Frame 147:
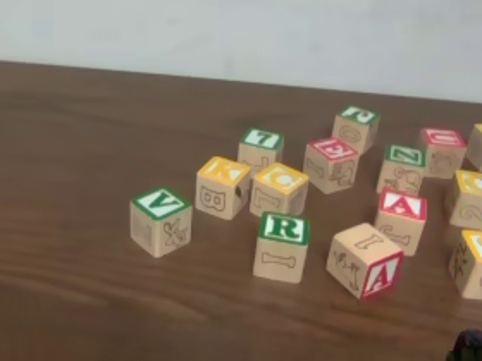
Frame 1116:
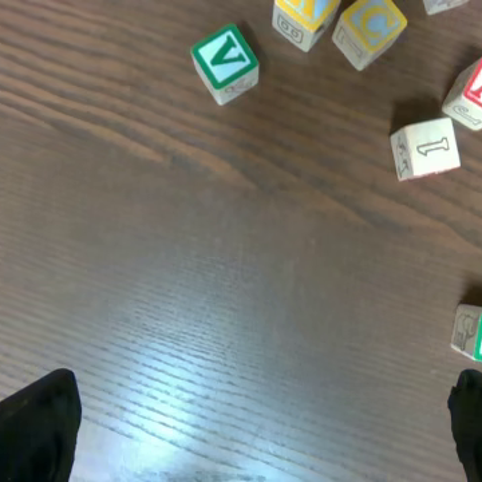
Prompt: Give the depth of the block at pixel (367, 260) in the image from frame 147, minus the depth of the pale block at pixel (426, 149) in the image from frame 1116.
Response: 7 cm

